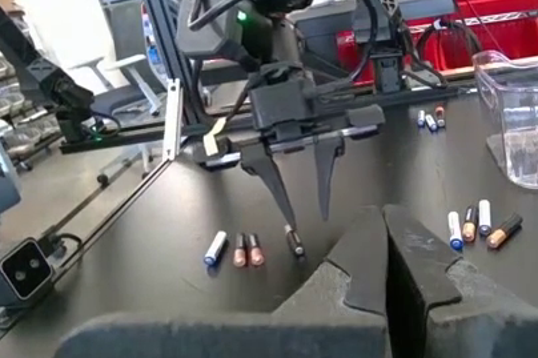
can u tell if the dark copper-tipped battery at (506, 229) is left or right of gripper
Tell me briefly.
That's right.
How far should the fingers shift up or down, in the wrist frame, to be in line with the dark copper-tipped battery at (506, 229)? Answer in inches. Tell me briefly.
5.1 inches down.
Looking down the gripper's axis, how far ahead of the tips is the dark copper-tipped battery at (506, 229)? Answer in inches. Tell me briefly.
8.6 inches from the fingertips.
